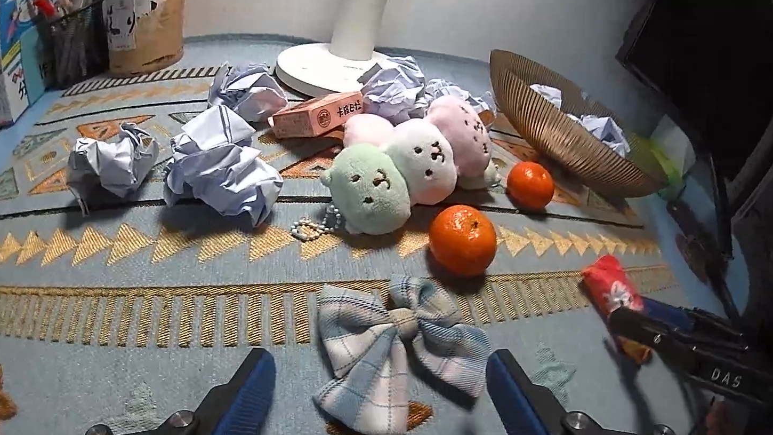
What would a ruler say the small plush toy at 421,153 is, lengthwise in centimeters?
5.0 centimeters

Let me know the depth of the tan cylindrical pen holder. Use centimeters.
22.5 centimeters

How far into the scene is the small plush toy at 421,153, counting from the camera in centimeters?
16.9 centimeters

